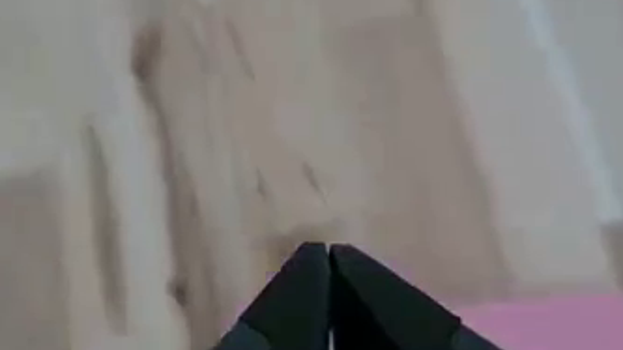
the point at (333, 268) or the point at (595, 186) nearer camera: The point at (333, 268).
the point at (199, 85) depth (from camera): 278 millimeters.
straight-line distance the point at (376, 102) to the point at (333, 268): 177 millimeters.
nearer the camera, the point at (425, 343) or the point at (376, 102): The point at (425, 343).
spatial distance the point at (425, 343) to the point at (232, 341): 22 millimeters.
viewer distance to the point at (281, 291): 83 millimeters.
